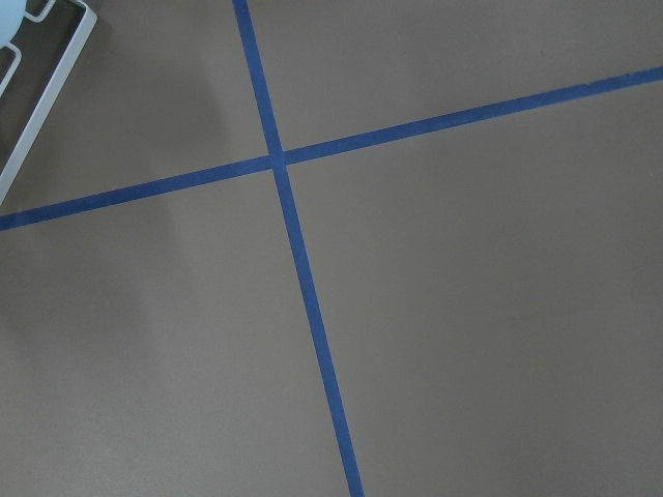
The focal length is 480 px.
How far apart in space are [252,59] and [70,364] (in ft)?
0.83

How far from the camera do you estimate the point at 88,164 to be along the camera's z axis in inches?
13.33

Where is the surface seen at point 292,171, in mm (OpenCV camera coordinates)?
(-28, -57, 346)

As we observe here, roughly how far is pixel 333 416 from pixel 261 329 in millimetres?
83

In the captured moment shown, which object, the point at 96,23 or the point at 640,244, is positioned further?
the point at 640,244

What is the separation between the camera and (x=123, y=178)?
13.39 inches

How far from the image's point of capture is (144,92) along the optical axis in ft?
1.11

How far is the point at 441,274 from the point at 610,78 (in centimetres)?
19.1

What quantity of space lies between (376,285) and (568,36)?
230 mm

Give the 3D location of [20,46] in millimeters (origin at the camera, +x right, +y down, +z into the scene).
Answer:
(-212, -140, 325)

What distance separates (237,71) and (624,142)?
0.29m

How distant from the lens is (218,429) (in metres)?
0.35

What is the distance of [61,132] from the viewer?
337 millimetres

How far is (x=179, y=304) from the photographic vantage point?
345mm

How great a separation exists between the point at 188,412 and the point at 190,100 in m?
0.22

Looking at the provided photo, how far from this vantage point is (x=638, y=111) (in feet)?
1.17

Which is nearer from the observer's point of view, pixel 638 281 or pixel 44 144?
pixel 44 144

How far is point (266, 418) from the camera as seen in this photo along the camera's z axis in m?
0.35

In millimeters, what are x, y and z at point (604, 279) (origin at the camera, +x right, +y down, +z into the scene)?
(203, 21, 359)

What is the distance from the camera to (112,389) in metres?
0.34
